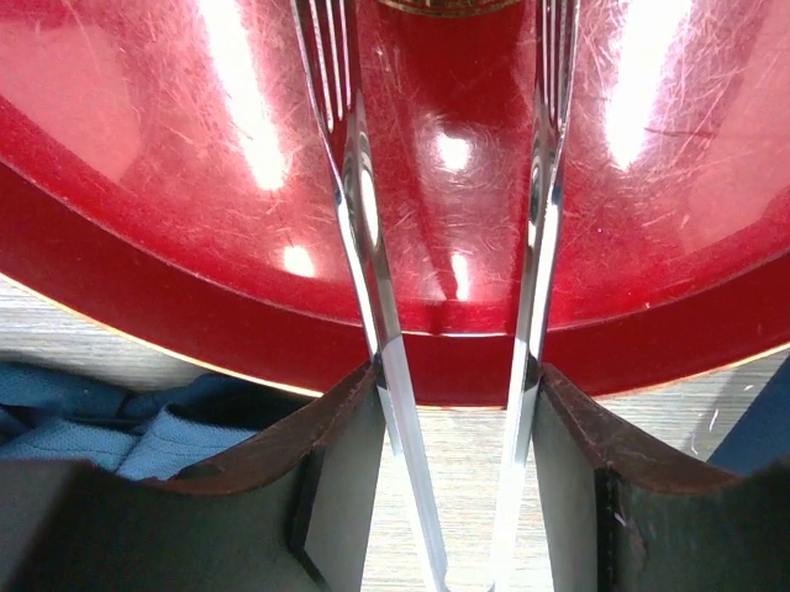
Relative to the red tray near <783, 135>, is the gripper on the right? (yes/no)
no
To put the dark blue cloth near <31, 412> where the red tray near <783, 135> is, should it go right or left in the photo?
right
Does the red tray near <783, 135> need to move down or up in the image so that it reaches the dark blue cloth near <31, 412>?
down
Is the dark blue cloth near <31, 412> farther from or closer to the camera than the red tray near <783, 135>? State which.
farther
